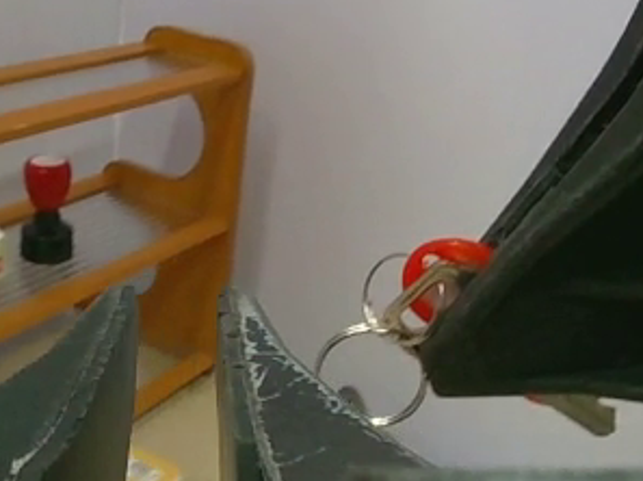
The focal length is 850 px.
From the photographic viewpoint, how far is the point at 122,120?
0.799 m

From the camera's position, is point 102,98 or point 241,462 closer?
point 241,462

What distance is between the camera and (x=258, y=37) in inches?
28.97

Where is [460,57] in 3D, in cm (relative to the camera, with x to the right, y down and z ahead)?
(10.5, -14.1, 65.3)

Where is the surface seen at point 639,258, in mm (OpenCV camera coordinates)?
(51, 3, 144)

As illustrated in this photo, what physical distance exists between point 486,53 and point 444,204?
126 millimetres

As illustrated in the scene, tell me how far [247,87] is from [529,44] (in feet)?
0.706

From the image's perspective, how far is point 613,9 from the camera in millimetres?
590

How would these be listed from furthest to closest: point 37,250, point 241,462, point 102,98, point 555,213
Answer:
point 37,250, point 102,98, point 555,213, point 241,462

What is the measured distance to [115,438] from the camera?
0.099m

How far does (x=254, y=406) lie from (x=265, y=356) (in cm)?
1.7

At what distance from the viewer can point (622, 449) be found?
0.675 meters

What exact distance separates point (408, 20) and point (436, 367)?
0.536m

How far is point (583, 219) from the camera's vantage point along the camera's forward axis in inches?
5.51

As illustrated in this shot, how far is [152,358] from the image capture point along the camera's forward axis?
0.795 m

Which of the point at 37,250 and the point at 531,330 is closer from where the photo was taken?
the point at 531,330

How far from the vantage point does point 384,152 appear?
70.9 centimetres

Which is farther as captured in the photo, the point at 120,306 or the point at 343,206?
the point at 343,206

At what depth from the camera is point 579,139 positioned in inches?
5.90

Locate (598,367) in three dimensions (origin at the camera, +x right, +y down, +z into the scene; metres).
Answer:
(0.050, 0.023, 0.162)

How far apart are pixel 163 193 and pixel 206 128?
0.085m

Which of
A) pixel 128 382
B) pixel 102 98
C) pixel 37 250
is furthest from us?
pixel 37 250

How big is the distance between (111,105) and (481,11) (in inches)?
11.29
